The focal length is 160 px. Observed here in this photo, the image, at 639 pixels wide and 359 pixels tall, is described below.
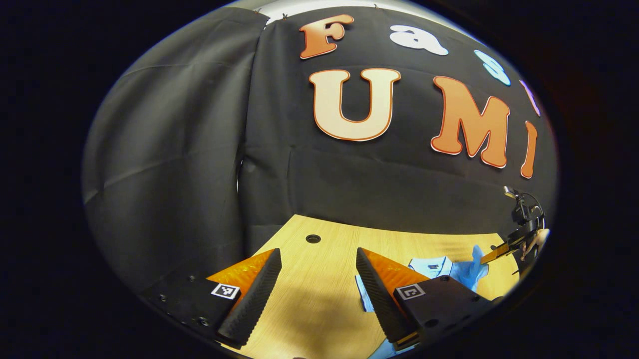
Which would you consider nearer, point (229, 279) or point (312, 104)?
point (229, 279)

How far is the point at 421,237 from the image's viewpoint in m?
0.535

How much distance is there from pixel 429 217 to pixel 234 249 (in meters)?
0.762

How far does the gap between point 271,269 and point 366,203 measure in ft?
1.711

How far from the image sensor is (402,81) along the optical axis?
0.366m

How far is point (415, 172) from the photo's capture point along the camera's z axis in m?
0.473

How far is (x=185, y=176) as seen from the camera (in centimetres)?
35.9

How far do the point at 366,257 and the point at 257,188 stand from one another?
0.560 meters

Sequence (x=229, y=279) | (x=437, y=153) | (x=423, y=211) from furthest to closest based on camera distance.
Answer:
(x=423, y=211) > (x=437, y=153) > (x=229, y=279)

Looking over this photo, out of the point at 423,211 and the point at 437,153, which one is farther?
the point at 423,211

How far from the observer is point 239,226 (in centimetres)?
52.3

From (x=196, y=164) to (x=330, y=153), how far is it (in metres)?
0.460

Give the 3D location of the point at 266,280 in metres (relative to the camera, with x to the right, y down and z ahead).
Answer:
(-0.040, 0.084, 0.095)

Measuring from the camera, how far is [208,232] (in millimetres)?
426

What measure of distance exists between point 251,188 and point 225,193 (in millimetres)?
133

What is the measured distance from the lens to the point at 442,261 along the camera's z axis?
357mm

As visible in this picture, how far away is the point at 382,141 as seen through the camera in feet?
1.589

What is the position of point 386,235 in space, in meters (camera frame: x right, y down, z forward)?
(0.269, 0.236, 0.575)

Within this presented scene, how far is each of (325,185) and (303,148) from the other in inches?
7.16

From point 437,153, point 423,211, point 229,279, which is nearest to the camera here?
point 229,279

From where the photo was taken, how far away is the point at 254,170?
0.583 meters

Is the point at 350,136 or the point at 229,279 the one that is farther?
the point at 350,136

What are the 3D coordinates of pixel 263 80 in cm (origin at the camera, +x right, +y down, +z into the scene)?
(-21.9, -46.4, 47.6)
